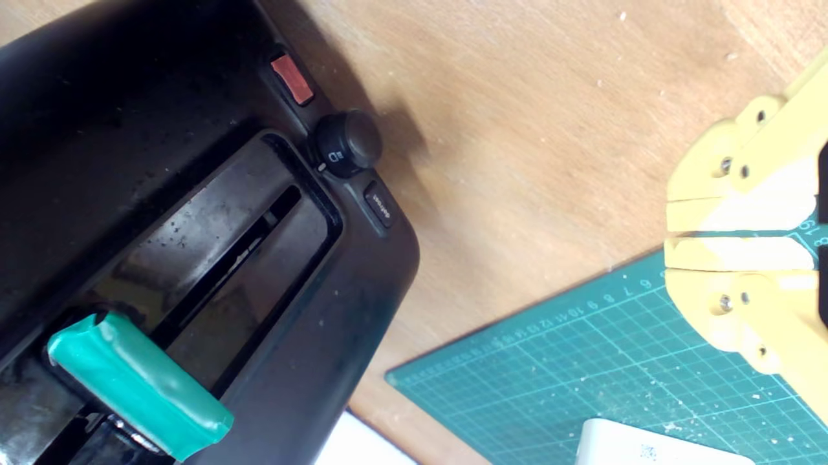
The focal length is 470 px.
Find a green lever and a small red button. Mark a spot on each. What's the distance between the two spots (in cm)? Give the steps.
Green lever: pixel (101, 349), depth ≈ 15.2 cm
Small red button: pixel (283, 65), depth ≈ 25.9 cm
Gap in the image plane ≈ 13.4 cm
Depth gap = 25.9 − 15.2 = 10.7 cm
Total distance = √(gap in the image plane² + depth gap²) = √(13.4² + 10.7²) = 17.1 cm
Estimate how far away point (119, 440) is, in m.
0.172
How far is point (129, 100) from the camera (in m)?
0.196
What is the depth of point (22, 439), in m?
0.152
